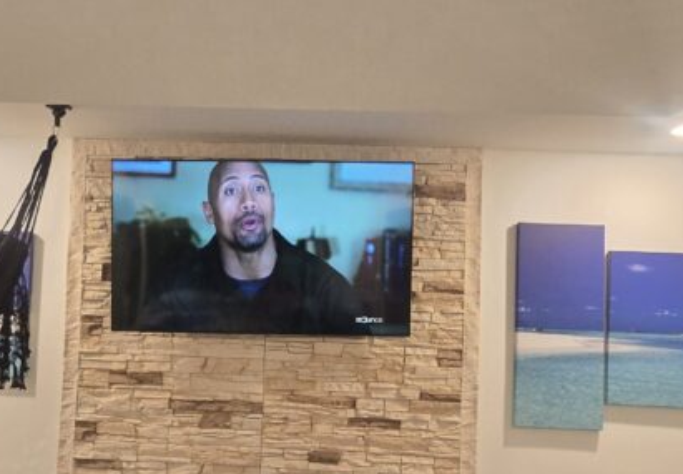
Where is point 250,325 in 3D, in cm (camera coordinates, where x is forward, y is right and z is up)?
(290, -41, -39)

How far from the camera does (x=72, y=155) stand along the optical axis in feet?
9.84

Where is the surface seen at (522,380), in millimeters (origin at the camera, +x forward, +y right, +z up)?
(3088, 802, -648)

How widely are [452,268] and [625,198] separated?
86cm

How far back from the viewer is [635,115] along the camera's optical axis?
8.48 ft

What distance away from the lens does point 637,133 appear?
9.32ft

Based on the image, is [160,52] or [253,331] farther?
[253,331]

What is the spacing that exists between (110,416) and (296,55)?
5.97 feet

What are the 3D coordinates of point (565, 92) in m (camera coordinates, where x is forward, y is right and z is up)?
(2.51, 0.79, 0.52)

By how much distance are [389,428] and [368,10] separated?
179cm

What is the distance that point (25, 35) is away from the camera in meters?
2.27

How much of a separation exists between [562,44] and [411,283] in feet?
3.80

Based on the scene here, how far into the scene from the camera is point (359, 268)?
2927 mm

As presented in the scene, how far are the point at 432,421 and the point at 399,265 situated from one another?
0.73 meters

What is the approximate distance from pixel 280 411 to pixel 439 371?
0.75 m

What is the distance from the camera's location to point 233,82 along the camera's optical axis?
93.6 inches

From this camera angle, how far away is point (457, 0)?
235cm

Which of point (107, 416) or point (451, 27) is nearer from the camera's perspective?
point (451, 27)

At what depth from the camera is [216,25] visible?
7.59 ft

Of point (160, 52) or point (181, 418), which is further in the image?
point (181, 418)

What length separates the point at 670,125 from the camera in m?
2.73
